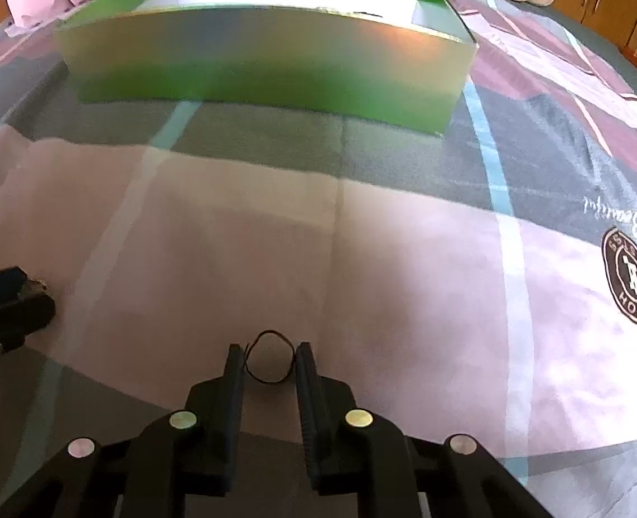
> What distance separates the spot at pixel (255, 301) from the camera? Tell me briefly.
Depth: 14.2 cm.
> how far is it the spot at pixel (228, 510) to the spot at pixel (222, 212)
Tell me briefly.
About 13.3 cm, straight-line.
> Determine whether the spot at pixel (228, 510) or the spot at pixel (204, 27) is closer to the camera. Tell me briefly.
The spot at pixel (228, 510), I think.
> quick check: the spot at pixel (379, 17) or the spot at pixel (222, 212) closer to cam? Tell me briefly.
Pretty sure it's the spot at pixel (222, 212).
